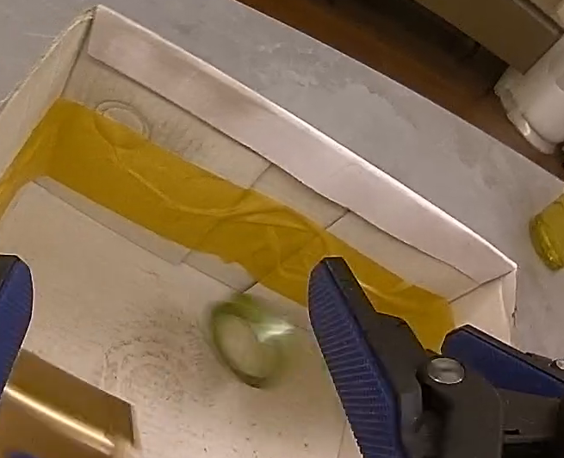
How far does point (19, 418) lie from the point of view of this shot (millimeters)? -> Approximately 146 mm.
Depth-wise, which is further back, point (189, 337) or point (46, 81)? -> Point (189, 337) is deeper.
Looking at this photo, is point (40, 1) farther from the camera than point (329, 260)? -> Yes
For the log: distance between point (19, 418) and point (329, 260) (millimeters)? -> Around 109 mm.
